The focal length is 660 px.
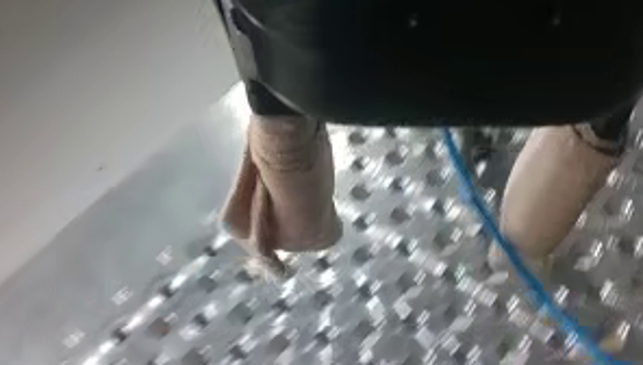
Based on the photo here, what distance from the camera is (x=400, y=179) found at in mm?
243

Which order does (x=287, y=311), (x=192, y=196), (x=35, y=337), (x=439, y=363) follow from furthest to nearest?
(x=192, y=196) → (x=35, y=337) → (x=287, y=311) → (x=439, y=363)

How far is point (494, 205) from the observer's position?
0.733 feet

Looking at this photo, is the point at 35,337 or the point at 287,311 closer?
the point at 287,311

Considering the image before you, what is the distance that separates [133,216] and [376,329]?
11.4cm

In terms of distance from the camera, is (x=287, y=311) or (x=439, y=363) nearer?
(x=439, y=363)

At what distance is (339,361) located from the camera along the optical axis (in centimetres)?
20.3

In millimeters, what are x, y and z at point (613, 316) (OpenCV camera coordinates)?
(86, 39, 187)

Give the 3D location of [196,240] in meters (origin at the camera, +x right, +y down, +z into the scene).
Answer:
(-0.046, 0.021, 0.251)

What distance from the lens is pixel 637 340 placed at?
0.594 feet

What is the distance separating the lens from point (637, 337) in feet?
0.595

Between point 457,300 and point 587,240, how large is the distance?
4.7 cm

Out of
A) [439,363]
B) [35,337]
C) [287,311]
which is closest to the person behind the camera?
[439,363]

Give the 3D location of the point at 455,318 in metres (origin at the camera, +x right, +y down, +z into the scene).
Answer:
(0.041, 0.042, 0.201)

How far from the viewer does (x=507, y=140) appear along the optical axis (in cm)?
24.0

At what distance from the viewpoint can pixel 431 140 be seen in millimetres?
251

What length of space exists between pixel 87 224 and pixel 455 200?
145 millimetres

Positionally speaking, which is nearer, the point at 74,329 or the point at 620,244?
the point at 620,244

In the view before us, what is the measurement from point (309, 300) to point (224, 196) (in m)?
0.063

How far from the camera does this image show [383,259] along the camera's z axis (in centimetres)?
22.2

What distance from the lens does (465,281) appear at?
0.208 meters

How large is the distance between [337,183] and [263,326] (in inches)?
2.43

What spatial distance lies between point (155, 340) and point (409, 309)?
8.6cm
